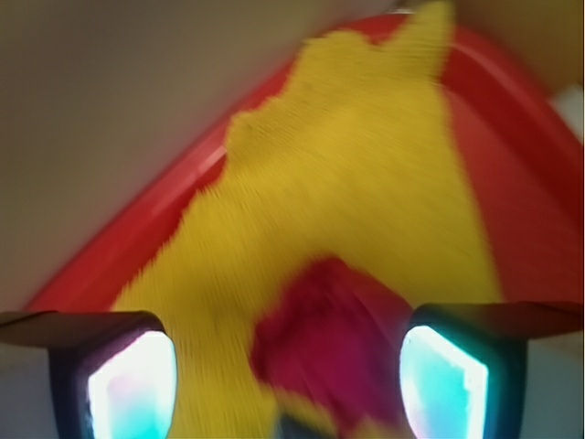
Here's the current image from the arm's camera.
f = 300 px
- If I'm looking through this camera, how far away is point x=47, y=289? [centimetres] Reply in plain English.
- The range from the camera to point x=47, y=289 is 11.5 cm.
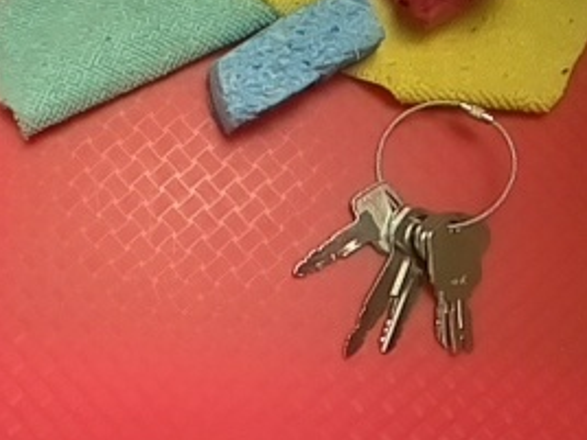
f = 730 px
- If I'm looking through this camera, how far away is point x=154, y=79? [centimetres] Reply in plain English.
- The range from the camera to point x=154, y=79 is 28.0 cm.
